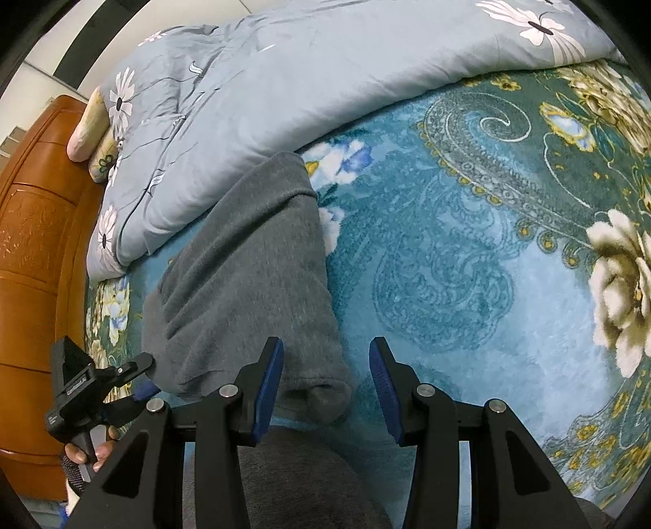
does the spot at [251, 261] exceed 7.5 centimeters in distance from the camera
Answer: yes
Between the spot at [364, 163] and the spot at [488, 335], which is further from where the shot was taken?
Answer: the spot at [364, 163]
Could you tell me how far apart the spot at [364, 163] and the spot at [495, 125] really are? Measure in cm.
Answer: 15.7 centimeters
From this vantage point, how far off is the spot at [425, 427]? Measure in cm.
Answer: 6.2 centimeters
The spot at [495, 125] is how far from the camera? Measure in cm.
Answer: 18.1 centimeters
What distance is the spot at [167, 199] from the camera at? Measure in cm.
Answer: 30.9 centimeters
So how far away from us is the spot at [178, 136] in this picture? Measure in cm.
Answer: 37.1 centimeters
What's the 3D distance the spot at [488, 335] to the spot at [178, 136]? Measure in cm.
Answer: 56.7 centimeters
